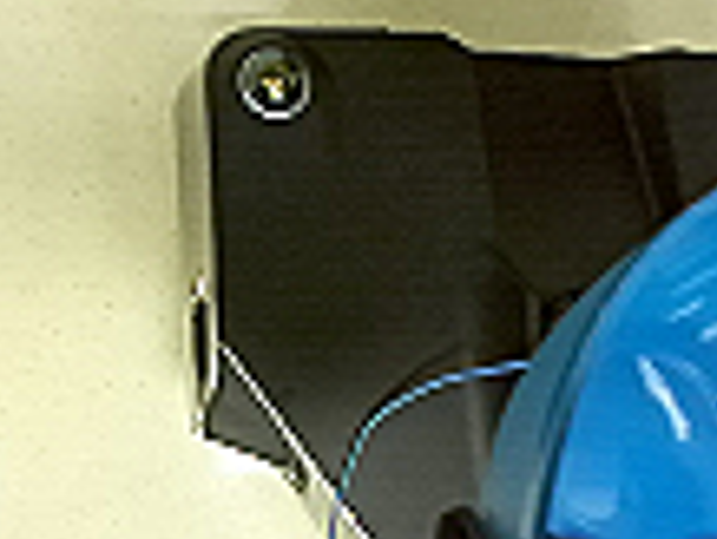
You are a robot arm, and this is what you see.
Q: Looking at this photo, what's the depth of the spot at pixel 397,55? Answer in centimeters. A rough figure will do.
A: 48
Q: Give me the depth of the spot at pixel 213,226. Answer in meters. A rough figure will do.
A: 0.43
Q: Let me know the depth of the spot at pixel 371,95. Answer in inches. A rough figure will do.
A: 19
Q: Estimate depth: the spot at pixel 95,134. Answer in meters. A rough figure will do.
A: 0.72
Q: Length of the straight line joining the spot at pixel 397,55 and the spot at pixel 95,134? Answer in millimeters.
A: 415
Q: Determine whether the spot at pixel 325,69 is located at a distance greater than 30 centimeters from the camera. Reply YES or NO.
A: YES.
